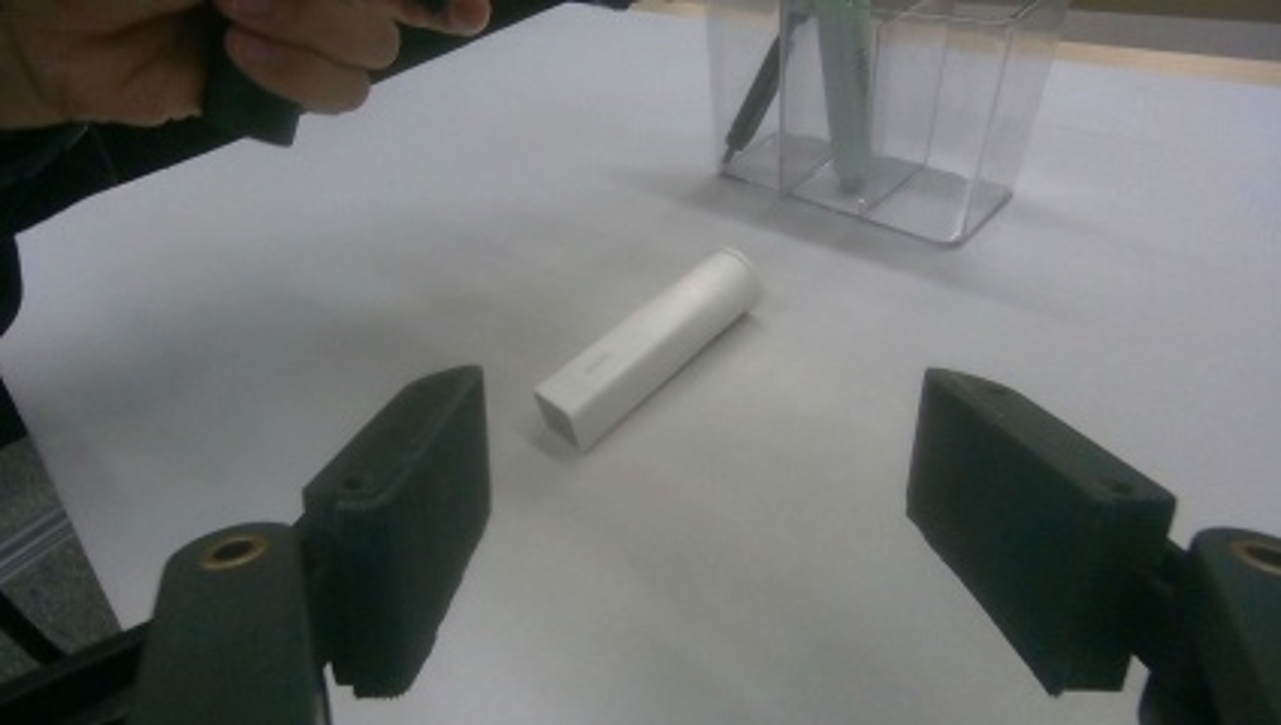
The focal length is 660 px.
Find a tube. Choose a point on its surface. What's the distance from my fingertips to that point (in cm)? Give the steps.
Where the fingertips would meet: pixel (691, 401), depth ~ 11.2 cm
Tube: pixel (651, 348), depth ~ 21.3 cm
Ahead = object depth - fingertip depth = 21.3 - 11.2 = 10.1 cm
Right of the fingertips ~ -0.5 cm
Down from the fingertips ~ -1.1 cm
Straight-line distance = sqrt(ahead**2 + right**2 + down**2) = sqrt(10.1**2 + (-0.5)**2 + (-1.1)**2) = 10.2 cm
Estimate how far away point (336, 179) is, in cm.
38.4
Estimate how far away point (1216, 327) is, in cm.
21.6
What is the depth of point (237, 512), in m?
0.210
